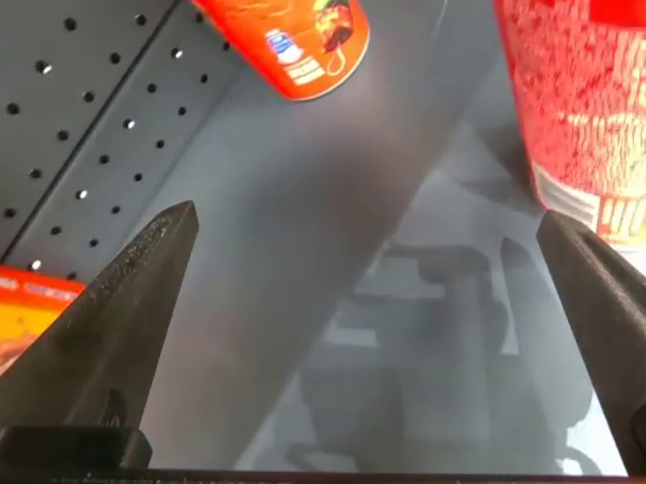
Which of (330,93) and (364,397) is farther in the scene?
(330,93)

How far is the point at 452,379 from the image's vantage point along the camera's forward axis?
0.550 feet

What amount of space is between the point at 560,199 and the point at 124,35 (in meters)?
0.22

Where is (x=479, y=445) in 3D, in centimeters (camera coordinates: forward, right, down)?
(15.7, 5.7, 7.4)

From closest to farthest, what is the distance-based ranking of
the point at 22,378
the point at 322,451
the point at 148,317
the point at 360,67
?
the point at 22,378, the point at 148,317, the point at 322,451, the point at 360,67

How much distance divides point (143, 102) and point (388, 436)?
22.0 centimetres

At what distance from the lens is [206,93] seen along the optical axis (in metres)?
0.28

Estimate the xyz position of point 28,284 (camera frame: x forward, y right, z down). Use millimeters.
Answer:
(237, -158, 23)

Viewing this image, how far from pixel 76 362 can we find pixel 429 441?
5.29 inches

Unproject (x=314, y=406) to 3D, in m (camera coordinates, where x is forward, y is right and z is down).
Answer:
(0.190, -0.004, 0.072)

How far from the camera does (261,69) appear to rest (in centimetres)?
23.4

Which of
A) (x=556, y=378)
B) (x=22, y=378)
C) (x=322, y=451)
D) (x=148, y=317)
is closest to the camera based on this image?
(x=22, y=378)

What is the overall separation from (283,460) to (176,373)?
3.04 inches

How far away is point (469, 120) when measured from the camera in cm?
20.1

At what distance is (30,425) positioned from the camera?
0.07 metres

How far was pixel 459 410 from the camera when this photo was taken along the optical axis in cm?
16.3

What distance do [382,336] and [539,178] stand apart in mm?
88

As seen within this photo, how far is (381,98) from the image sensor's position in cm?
22.8

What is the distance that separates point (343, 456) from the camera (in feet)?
0.59

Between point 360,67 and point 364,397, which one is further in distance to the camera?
point 360,67

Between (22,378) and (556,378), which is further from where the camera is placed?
(556,378)

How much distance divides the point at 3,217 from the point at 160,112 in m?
0.10

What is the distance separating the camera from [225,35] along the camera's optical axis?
0.703 feet
